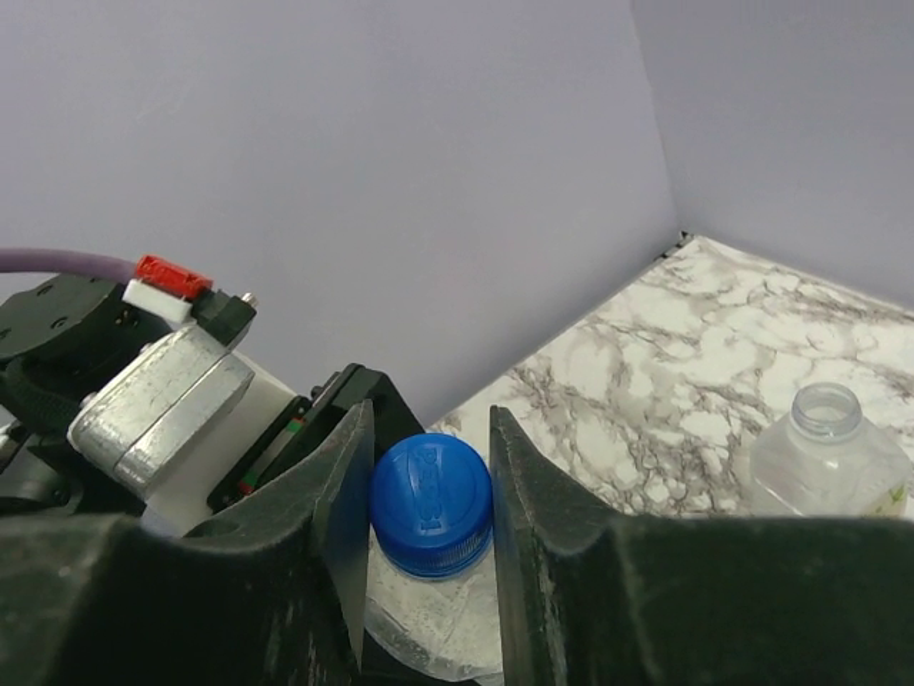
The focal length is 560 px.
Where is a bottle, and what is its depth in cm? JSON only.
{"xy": [823, 463], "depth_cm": 35.6}
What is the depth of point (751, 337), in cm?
68.8
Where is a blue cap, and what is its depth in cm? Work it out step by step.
Position in the image: (430, 482)
Edges: (431, 433), (431, 578)
Size in pixels = 578 - 433 = 145 px
Physical size ≈ 3.1 cm
Distance = focal length · physical size / size in pixels = 560 · 3.1 / 145 = 12.0 cm
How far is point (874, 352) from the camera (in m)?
0.608
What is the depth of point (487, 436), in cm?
75.3
